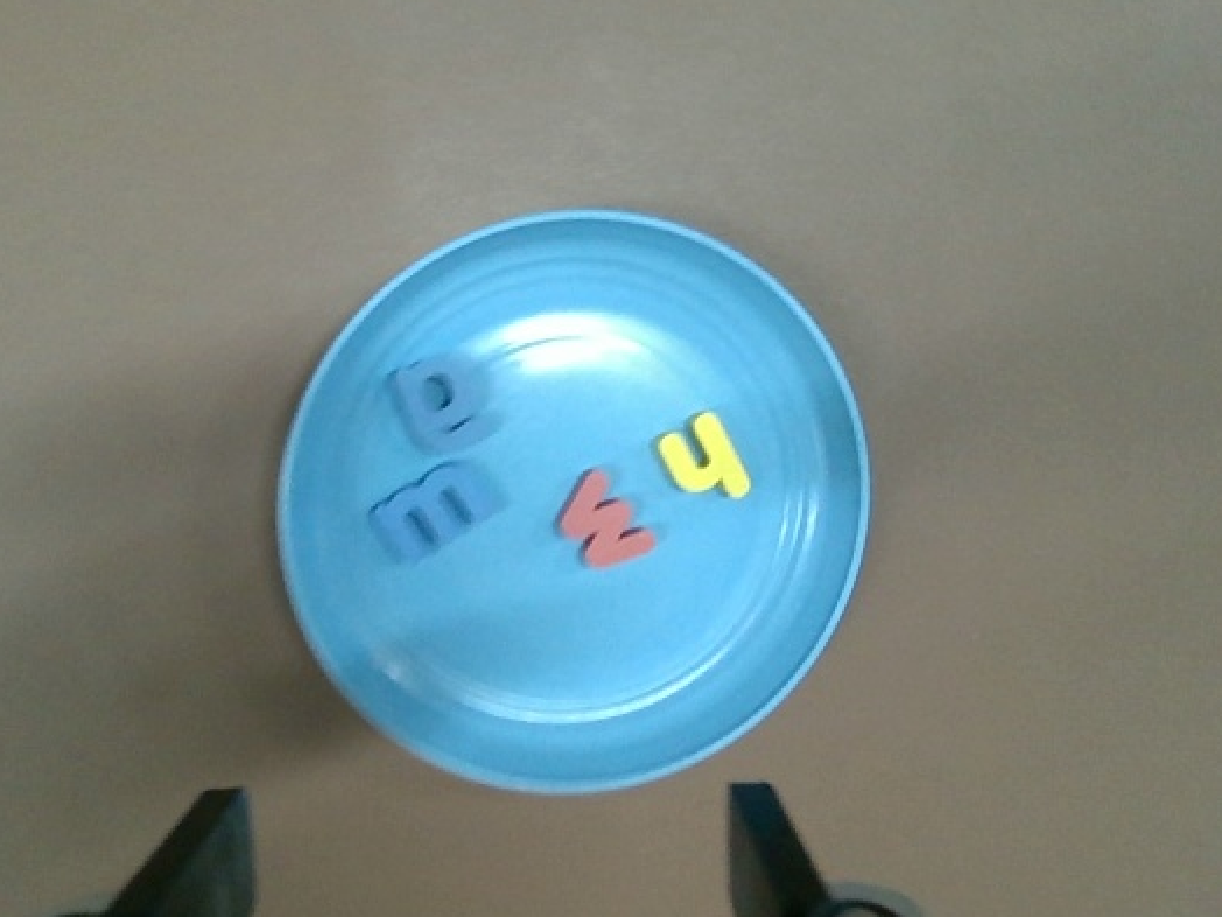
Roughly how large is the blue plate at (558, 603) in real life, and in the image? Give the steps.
Real span ≈ 19.7 cm
Edge pixels: (306, 635), (840, 368)
Apparent span = √((840 - 306)² + (635 - 368)²) = 597 px
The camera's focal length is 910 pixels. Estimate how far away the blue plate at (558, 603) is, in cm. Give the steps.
Depth = focal length × real span / apparent span = 910 × 19.7 / 597 = 30.0 cm
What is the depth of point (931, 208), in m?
0.320
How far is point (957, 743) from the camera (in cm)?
36.0
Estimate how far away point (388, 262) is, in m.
0.300
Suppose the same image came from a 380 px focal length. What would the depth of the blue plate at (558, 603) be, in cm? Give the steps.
Depth = focal length × real span / apparent span = 380 × 19.7 / 597 = 12.5 cm
